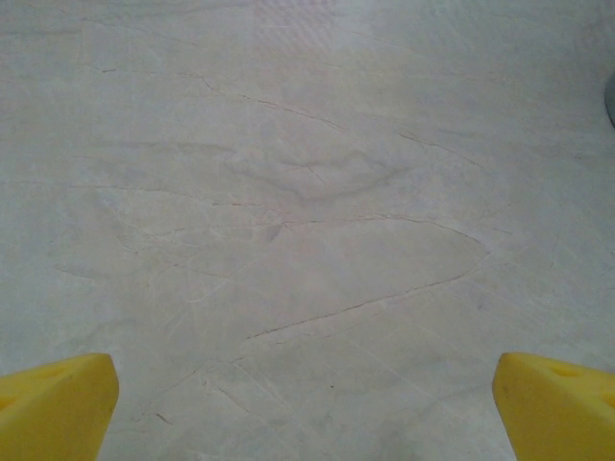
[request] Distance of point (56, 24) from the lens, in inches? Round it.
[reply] 11
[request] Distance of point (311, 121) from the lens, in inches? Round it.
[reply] 9
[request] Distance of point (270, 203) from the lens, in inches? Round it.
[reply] 7
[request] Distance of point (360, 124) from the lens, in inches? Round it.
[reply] 9
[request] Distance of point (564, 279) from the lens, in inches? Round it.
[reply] 7
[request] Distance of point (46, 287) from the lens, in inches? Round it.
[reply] 6
